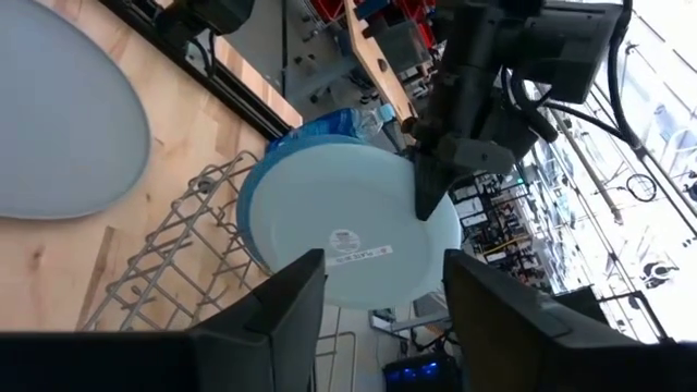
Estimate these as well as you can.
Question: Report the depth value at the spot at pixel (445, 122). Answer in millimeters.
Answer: 332 millimeters.

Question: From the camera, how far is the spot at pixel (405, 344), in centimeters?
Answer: Roughly 299.9 centimeters.

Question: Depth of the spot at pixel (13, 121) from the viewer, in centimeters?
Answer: It's roughly 35.4 centimeters from the lens.

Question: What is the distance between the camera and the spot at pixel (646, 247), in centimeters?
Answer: Its depth is about 387.1 centimeters.

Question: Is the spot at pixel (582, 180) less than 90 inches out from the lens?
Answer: No.

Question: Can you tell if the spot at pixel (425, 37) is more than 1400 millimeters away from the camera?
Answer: Yes.

